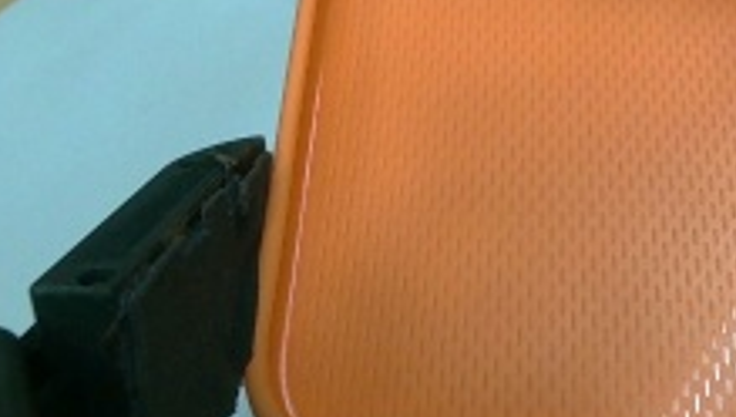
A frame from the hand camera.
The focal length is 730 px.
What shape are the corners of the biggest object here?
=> The one corner that can be seen, at the lower left, is rounded.
Identify whichever of the spot at 169,230 and the spot near 552,142 lies farther from the camera. Return JSON.
=> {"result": "spot near 552,142"}
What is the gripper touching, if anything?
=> Apparently the edge of an orange tray
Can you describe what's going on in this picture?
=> A textured orange tray-like object with a raised rim fills most of the right side of the view. A dark gripper finger comes in from the lower left and sits right against its edge. Behind them is a plain light blue surface.
How far away does the spot at 687,287 sit from the point where this was shot? (Unit: cm) Return JSON.
=> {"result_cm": 8.8}
For the log: distance between the spot at 458,304 and the spot near 552,142? (Unit: cm) Return JSON.
=> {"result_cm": 2.6}
